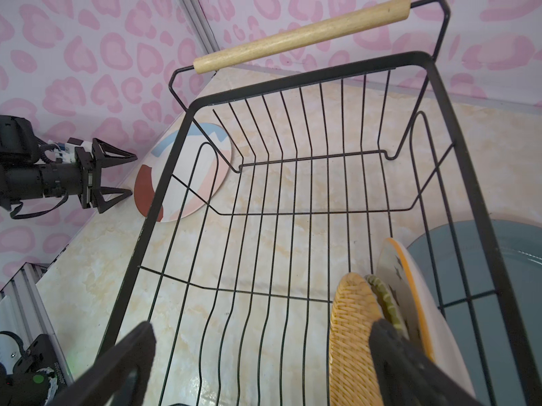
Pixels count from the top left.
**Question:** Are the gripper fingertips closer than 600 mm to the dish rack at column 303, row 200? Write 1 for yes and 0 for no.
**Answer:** 1

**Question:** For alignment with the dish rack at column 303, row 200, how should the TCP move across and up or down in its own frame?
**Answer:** right by 78 mm; down by 80 mm

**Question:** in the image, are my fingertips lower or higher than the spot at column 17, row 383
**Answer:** higher

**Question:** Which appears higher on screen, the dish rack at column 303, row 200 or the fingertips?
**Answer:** the dish rack at column 303, row 200

